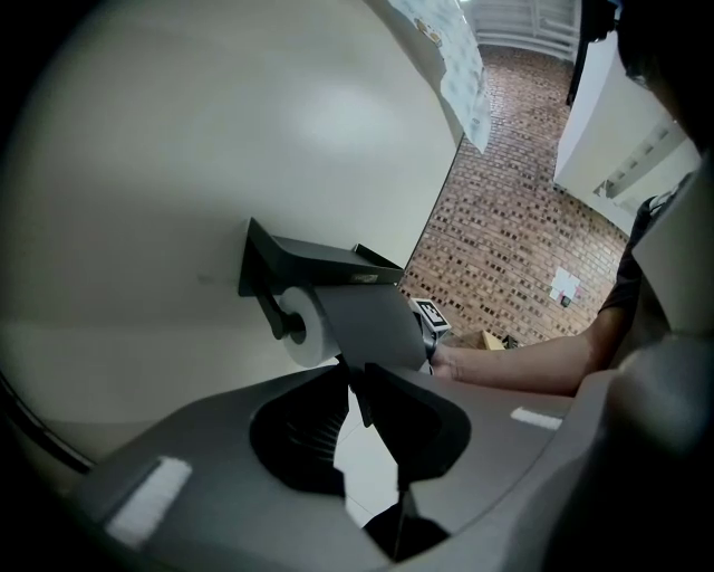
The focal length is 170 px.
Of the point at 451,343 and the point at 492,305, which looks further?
the point at 451,343

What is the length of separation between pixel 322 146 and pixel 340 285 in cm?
16.5

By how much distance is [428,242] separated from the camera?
2135mm

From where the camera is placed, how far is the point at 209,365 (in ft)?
0.638

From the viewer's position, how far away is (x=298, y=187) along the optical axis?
0.173 m

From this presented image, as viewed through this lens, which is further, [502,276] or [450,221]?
[450,221]

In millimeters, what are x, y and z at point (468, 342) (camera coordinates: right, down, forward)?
(1284, 680, 1694)

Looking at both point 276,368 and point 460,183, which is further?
point 460,183

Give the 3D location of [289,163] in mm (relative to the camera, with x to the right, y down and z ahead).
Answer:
(-73, -130, 152)

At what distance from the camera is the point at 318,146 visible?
161 millimetres

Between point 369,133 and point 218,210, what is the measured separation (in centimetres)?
21.6

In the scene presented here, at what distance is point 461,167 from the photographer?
1916mm

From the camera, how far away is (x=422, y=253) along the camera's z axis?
2.187 metres

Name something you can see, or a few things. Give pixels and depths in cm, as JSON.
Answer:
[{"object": "black holder", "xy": [319, 264], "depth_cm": 12.6}]

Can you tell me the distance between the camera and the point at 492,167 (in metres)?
1.661

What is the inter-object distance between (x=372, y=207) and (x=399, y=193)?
0.078 metres

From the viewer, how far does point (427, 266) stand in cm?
211.4

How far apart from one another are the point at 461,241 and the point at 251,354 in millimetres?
2290
